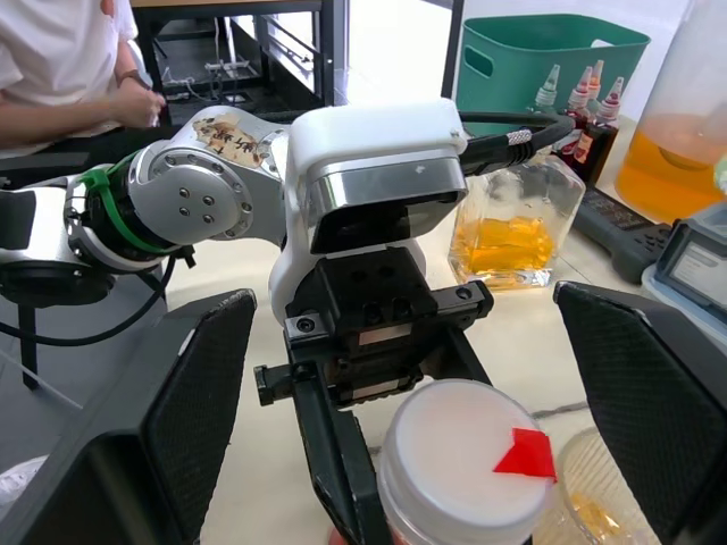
Prompt: Please report the distance between the lens and the point at 479,368.
Response: Approximately 151mm.

Prompt: Please determine how far apart the point at 464,502 and the point at 315,378 are.
Response: Approximately 72mm.

Prompt: Could you tell me how far apart the point at 244,157 and the point at 399,467 really are?
Response: Approximately 176mm.

